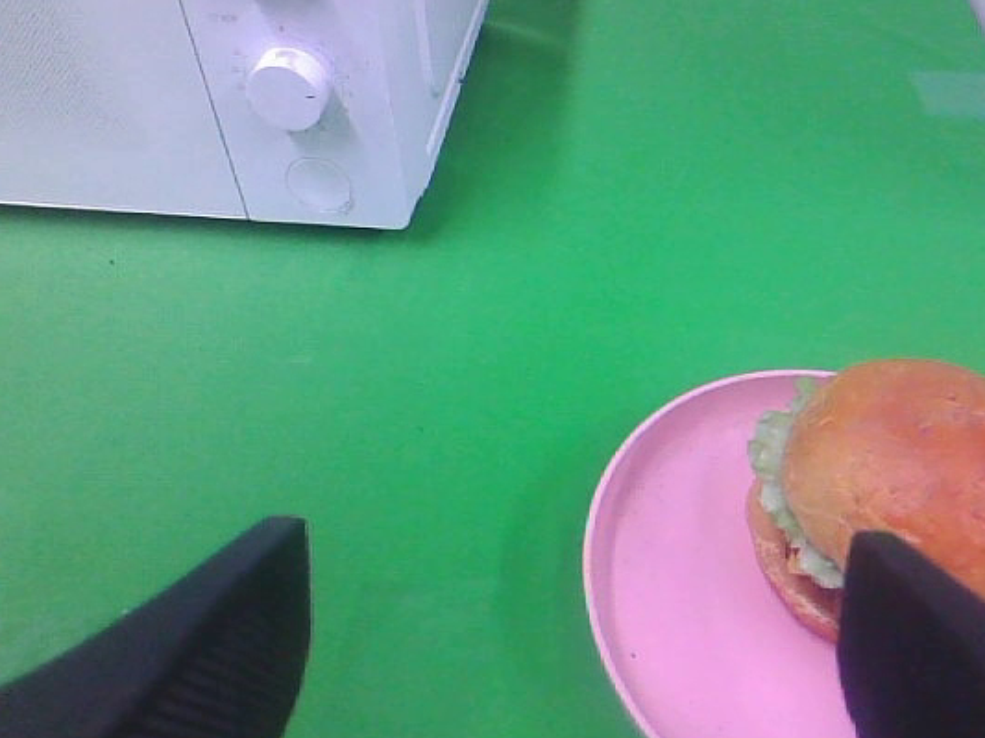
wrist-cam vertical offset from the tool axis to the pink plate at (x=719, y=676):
down: 17.1 centimetres
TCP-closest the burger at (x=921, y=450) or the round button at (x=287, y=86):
the burger
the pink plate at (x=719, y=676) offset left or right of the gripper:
right: 5.1 centimetres
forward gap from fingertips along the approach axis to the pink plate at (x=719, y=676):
19.8 centimetres
